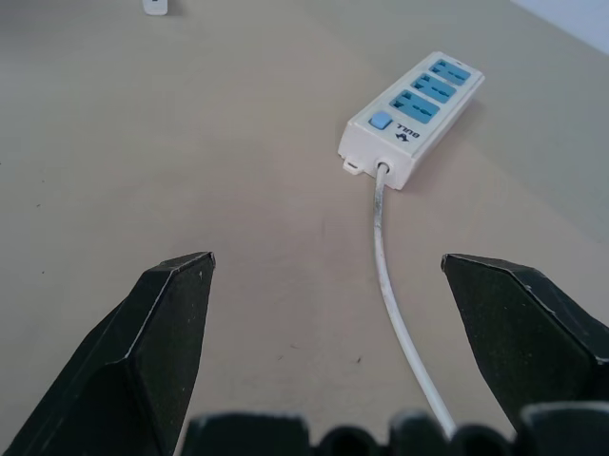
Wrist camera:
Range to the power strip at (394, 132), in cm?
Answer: The estimated depth of the power strip at (394, 132) from the camera is 27.3 cm.
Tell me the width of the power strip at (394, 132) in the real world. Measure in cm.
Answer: The power strip at (394, 132) measures 6.0 cm across.
